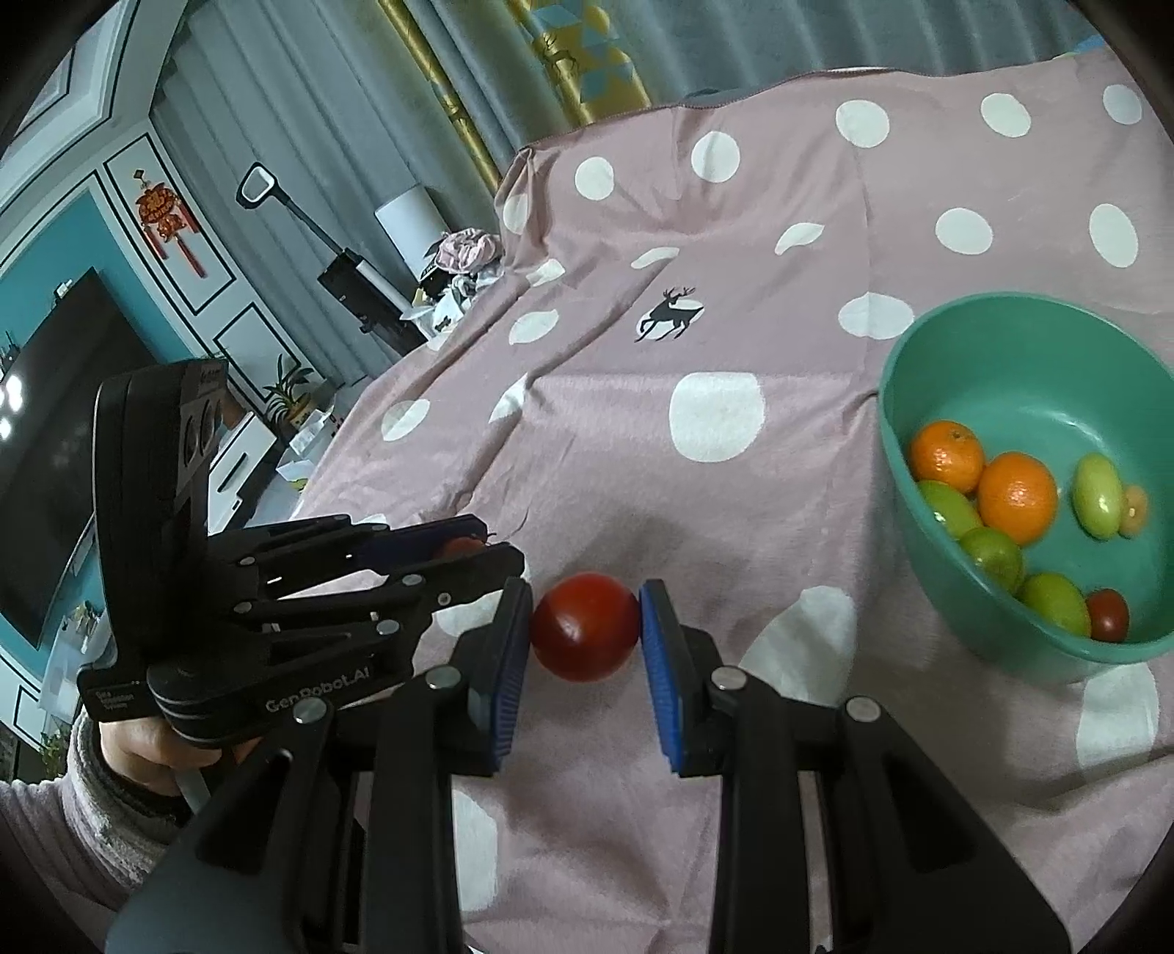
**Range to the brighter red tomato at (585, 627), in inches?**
4 in

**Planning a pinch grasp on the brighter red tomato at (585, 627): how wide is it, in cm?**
3 cm

